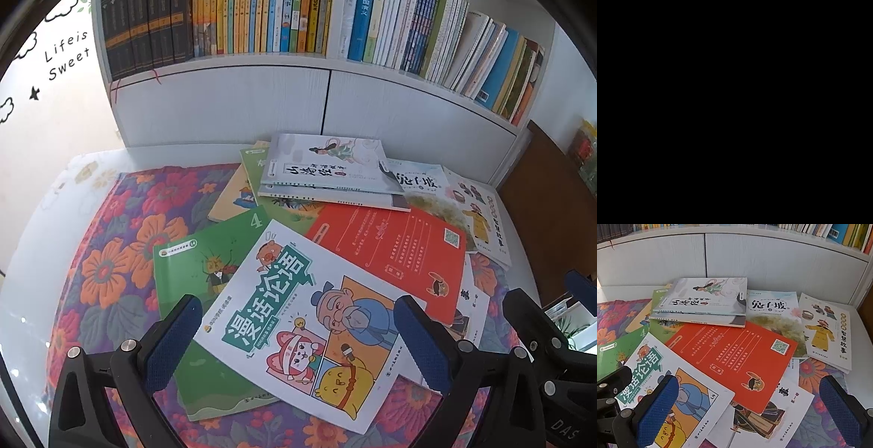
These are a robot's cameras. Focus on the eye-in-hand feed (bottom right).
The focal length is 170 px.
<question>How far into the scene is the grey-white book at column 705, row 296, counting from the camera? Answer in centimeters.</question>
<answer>42.3 centimeters</answer>
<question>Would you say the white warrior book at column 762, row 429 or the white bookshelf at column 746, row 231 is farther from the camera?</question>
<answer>the white bookshelf</answer>
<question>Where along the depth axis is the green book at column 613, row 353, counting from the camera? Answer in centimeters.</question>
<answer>31.6 centimeters</answer>
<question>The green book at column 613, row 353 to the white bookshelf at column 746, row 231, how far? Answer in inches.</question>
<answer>17.4 inches</answer>
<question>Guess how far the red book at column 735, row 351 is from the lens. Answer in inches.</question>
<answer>12.5 inches</answer>
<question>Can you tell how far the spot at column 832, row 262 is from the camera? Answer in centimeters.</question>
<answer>38.4 centimeters</answer>
